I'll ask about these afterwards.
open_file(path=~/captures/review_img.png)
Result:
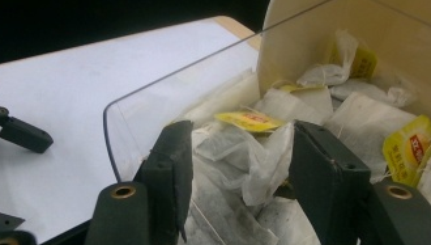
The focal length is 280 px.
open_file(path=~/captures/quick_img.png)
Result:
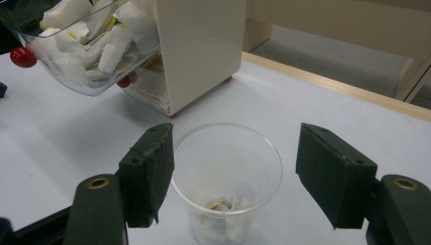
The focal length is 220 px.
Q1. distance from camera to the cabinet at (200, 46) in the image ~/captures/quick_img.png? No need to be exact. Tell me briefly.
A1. Looks like 0.27 m.

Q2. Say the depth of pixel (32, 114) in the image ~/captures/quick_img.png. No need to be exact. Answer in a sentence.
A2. It's roughly 0.31 m from the lens.

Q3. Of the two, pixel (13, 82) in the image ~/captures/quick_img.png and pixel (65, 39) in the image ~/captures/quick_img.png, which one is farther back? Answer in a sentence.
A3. I think pixel (13, 82) in the image ~/captures/quick_img.png.

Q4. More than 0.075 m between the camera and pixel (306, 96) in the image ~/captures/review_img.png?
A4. yes

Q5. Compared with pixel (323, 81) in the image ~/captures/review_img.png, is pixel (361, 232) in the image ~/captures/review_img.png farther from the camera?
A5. no

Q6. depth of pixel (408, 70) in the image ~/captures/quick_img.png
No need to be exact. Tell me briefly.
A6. Maybe 1.52 m.

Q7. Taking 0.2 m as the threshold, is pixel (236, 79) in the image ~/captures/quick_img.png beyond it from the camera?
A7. yes

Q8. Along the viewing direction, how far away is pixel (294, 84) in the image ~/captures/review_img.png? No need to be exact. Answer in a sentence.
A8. That's 0.18 m.

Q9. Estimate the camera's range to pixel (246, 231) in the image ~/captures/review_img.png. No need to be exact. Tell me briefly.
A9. Looks like 0.12 m.

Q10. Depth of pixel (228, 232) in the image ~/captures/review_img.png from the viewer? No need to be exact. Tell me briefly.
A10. Estimated at 0.12 m.

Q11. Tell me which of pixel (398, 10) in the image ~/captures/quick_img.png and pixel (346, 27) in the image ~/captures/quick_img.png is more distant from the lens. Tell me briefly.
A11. Probably pixel (346, 27) in the image ~/captures/quick_img.png.

